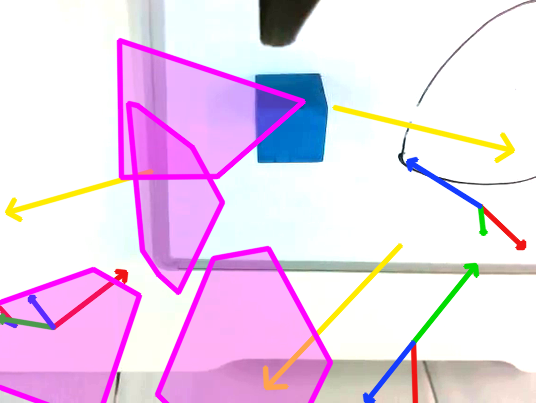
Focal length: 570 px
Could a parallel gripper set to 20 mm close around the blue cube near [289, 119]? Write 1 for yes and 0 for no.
0

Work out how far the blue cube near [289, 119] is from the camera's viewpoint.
Roughly 394 mm from the viewpoint.

